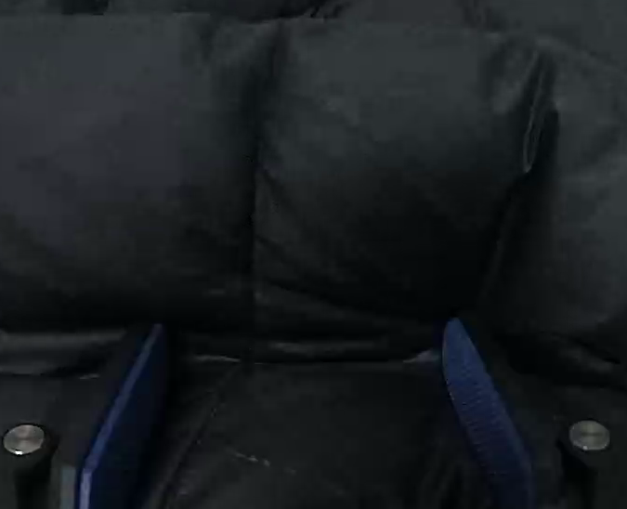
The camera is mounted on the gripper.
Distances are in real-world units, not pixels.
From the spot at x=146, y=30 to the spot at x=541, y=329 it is 4.3 inches.
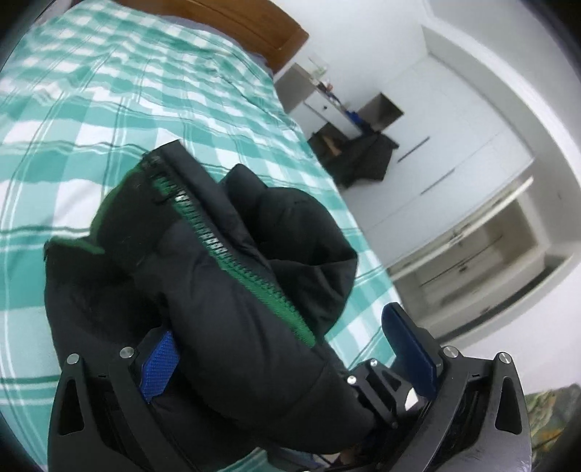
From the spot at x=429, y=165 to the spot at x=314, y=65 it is 60.6 inches.
